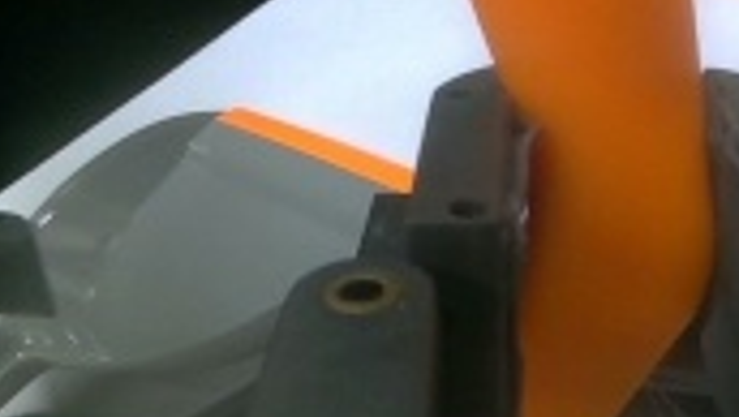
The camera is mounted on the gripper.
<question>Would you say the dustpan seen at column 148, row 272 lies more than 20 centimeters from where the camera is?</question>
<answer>yes</answer>
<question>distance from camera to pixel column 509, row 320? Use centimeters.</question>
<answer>8</answer>
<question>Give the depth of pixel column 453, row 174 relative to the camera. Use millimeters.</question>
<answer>80</answer>
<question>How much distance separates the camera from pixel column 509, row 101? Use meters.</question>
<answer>0.09</answer>
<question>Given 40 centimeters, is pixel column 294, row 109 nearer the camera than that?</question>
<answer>no</answer>
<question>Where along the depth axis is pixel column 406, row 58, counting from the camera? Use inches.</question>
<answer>19</answer>
